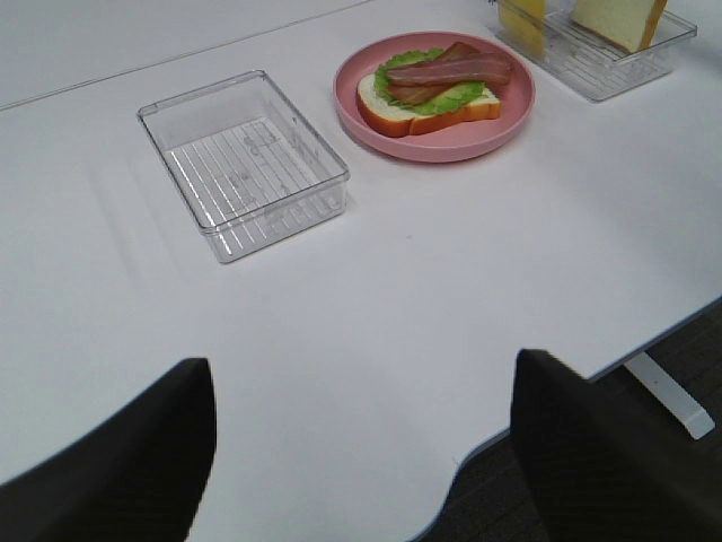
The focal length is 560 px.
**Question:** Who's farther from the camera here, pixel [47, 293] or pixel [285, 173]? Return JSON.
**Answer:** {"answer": "pixel [285, 173]"}

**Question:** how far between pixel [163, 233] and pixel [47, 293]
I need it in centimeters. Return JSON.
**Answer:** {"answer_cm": 10.1}

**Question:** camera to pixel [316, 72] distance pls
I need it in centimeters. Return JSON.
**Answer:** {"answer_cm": 65.9}

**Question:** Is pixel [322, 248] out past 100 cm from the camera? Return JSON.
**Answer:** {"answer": false}

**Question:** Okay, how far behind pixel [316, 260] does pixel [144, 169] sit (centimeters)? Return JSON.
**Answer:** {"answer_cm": 8.2}

